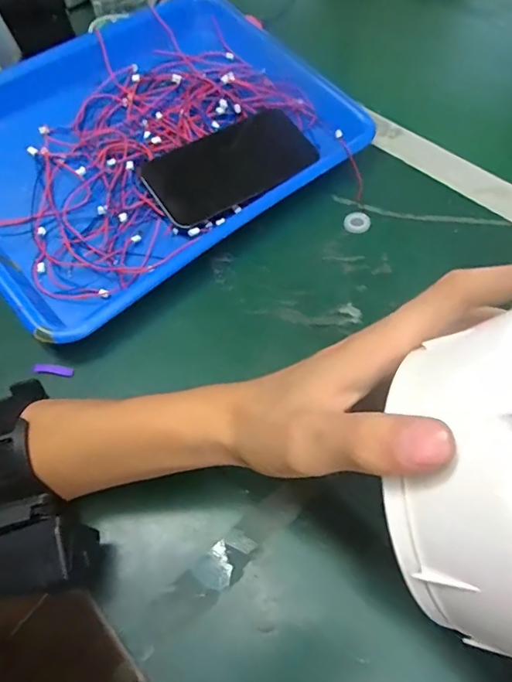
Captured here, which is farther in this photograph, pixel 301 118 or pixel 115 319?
pixel 301 118

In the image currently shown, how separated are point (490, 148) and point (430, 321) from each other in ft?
3.545

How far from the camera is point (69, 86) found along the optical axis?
42.9 cm

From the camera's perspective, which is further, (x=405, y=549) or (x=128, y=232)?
(x=128, y=232)

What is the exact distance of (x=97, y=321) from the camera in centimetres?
32.7

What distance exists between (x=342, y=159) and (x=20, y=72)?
0.933 ft

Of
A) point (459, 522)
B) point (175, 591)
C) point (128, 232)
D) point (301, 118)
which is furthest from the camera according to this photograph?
point (301, 118)

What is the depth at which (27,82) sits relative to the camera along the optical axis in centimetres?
41.7

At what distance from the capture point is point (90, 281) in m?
0.368

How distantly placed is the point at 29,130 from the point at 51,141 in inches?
1.36

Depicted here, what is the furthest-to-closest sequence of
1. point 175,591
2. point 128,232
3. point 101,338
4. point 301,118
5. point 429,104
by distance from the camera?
point 429,104
point 301,118
point 128,232
point 101,338
point 175,591

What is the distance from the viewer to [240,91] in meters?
0.444

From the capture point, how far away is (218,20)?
19.09 inches

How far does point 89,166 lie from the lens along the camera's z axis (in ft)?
1.307

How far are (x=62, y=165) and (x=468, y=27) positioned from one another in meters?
0.933

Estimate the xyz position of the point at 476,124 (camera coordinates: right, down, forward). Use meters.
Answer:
(0.506, -0.496, 1.108)

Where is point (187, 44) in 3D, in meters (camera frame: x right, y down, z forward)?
(-0.067, -0.292, 0.476)

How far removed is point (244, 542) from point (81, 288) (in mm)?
214

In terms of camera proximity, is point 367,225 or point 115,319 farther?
point 367,225

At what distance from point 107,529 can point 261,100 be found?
381mm

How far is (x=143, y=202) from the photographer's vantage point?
39.3 cm

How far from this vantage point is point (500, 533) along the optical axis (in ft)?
0.433

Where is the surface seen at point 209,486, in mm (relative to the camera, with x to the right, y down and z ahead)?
(-27, 85, 280)
